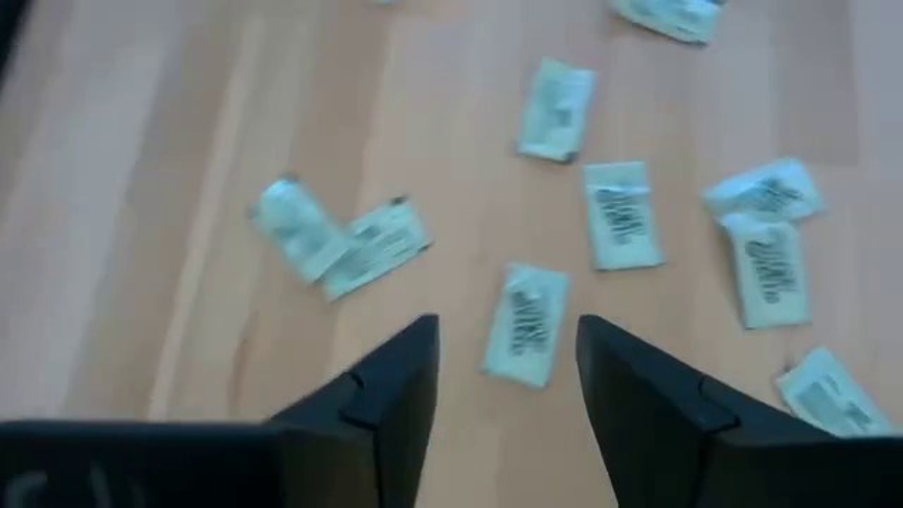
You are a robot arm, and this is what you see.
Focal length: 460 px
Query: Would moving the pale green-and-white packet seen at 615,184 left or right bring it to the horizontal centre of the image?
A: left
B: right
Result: A
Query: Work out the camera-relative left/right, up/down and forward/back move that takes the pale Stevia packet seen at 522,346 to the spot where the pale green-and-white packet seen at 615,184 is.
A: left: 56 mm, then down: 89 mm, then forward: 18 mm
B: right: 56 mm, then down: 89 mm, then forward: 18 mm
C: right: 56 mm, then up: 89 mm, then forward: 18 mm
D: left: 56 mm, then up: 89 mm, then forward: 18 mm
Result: C
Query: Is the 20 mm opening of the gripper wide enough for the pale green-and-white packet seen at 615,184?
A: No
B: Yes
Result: A
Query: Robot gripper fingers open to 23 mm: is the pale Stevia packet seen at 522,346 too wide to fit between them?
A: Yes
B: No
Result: A
